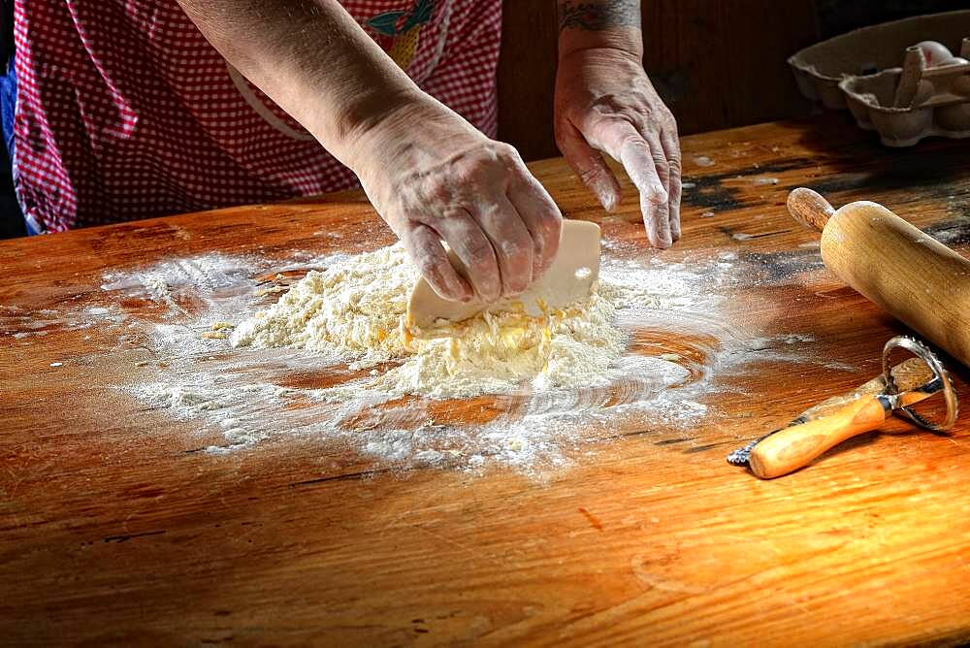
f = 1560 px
Prompt: How far is the pile of flour at pixel x=448, y=351 from where the picture was taken? (in cm) Number only.
Response: 93.7

Prompt: Length of the white plastic dough scraper at pixel x=535, y=298? (in cm) Number only.
Response: 12.6

Prompt: How much length does the pile of flour at pixel x=448, y=351 have? (in cm) Number only.
Response: 23.4

Prompt: How much is the distance from the pile of flour at pixel x=448, y=351 to the white plastic dough scraper at pixel x=535, y=298? (in cm) Number only.
Response: 7.3

Prompt: From the camera, how far is the white plastic dough scraper at pixel x=535, y=298? (in cm) Number only.
Response: 97.4

